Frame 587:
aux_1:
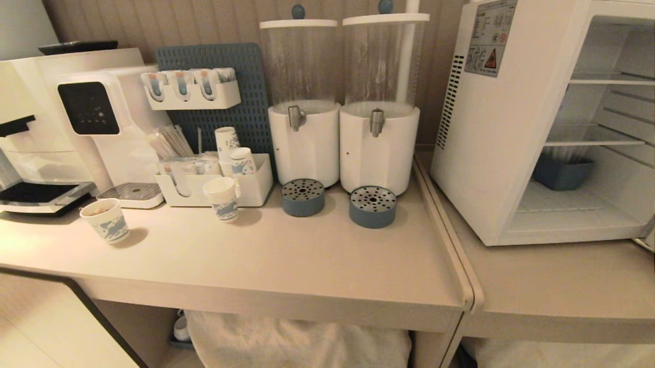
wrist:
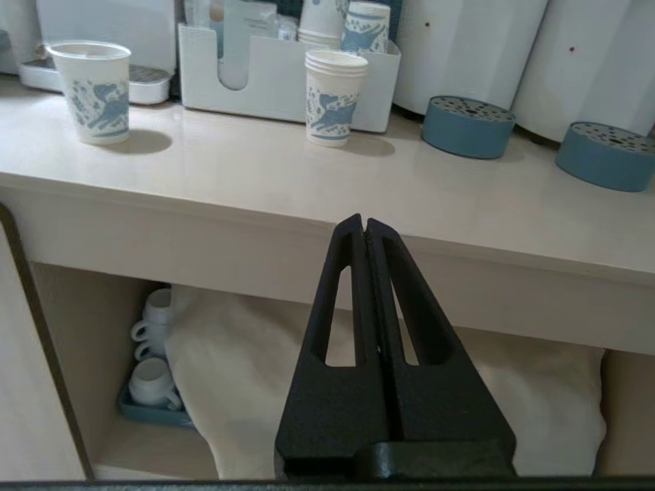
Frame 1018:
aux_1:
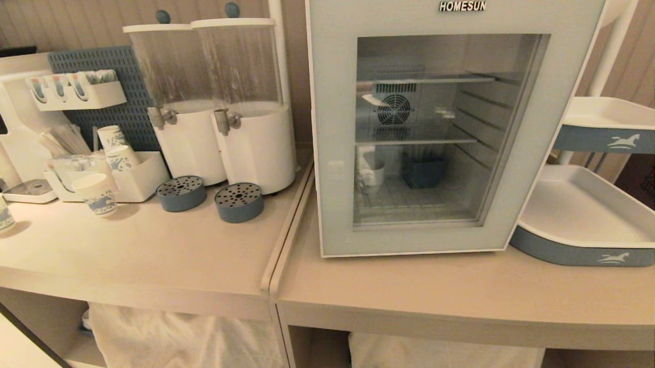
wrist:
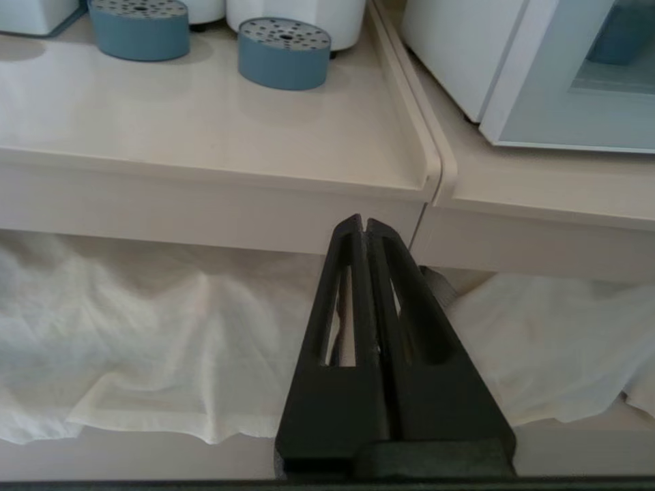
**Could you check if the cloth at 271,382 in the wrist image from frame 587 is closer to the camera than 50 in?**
Yes.

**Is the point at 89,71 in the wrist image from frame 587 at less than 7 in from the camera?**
No.

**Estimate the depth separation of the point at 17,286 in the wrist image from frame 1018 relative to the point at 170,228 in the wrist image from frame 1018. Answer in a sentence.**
It's 8.6 in deeper.

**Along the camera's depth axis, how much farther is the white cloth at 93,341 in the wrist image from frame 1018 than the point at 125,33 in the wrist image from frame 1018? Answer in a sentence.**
I'd say 7.0 in.

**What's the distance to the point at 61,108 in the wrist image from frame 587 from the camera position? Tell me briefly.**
Roughly 21.4 in from the viewpoint.

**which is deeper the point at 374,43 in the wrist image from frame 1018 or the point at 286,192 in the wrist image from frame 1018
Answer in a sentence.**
That's the point at 374,43 in the wrist image from frame 1018.

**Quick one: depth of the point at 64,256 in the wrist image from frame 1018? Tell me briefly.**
Looks like 26.4 in.

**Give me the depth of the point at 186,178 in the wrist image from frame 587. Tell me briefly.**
17.0 in from the camera.

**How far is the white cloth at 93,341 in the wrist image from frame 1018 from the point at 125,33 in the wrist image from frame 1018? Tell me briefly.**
Roughly 18.2 in in a straight line.

